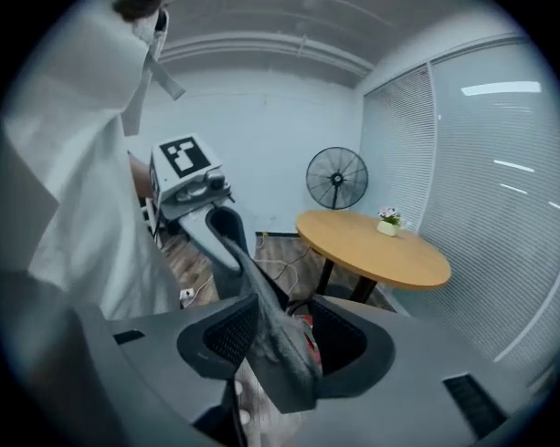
1. Tell me whether point column 225, row 211 is closer to the camera than point column 346, row 176. Answer yes or no.
Yes.
2. Would you say point column 388, row 227 sits under 1 meter away from the camera? Answer yes or no.
Yes.
3. Distance of point column 324, row 119 from the lens in m?
1.63
